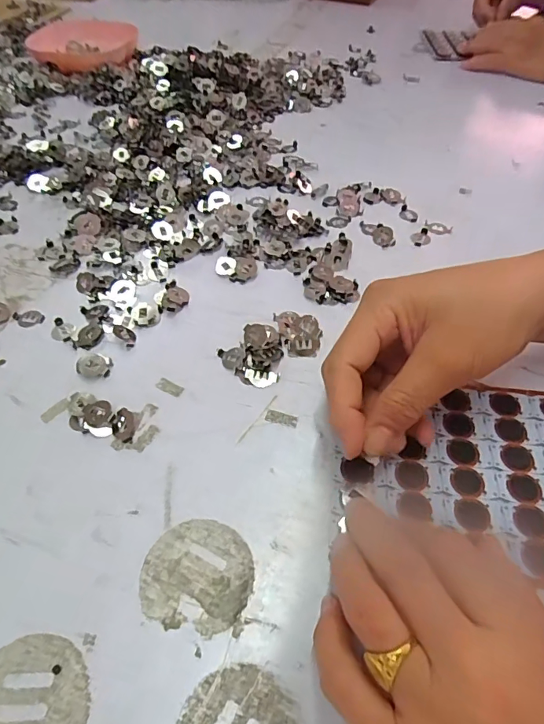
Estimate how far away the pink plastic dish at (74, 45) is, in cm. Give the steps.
Endpoints: (24, 44), (138, 41)
Actual size ≈ 16.1 cm
Apparent size = sqrt((138 - 24)^2 + (44 - 41)^2) = 114 px
Focal length ≈ 450 px
Distance from the camera = focal length * actual size / apparent size = 450 * 16.1 / 114 = 63.6 cm
